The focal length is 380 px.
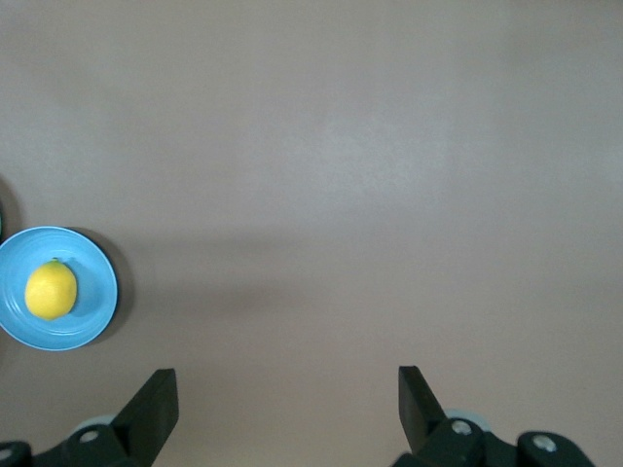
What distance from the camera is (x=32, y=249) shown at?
58.7 centimetres

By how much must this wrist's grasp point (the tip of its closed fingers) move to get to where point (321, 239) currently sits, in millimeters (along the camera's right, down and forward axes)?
(24, -52, 445)

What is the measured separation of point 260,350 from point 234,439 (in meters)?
0.166

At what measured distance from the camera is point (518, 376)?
645 millimetres

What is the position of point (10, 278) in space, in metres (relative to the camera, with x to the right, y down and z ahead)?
(-0.478, 0.069, 0.587)

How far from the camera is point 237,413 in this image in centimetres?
63.6

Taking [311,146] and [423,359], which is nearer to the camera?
[311,146]

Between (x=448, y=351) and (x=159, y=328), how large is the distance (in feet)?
1.590

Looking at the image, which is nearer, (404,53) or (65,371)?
(404,53)

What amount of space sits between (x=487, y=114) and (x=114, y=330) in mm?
698

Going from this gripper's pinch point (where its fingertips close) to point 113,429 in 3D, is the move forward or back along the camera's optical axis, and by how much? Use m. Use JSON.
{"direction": "back", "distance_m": 0.053}

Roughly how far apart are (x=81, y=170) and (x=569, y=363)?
2.863 feet

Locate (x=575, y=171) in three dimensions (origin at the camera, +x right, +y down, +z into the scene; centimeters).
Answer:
(42.8, -10.4, 61.0)

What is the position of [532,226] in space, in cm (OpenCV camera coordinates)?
(36.2, -1.5, 61.8)

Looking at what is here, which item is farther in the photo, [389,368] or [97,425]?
[389,368]

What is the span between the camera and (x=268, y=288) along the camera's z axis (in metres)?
0.615

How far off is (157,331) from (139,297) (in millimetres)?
63

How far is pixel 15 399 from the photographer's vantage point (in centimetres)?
62.2

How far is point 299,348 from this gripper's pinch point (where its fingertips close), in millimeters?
482

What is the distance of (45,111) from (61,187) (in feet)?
0.385

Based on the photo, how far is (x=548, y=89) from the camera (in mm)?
594

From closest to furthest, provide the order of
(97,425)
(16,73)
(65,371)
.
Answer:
(97,425) → (16,73) → (65,371)

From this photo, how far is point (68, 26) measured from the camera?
0.563 metres

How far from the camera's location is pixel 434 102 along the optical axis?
0.592 meters

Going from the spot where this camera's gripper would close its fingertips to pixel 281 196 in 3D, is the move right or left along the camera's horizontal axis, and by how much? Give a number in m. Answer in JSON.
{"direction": "left", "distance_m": 0.040}

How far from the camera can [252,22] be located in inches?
22.47

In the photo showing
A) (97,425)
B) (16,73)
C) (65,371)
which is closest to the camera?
(97,425)
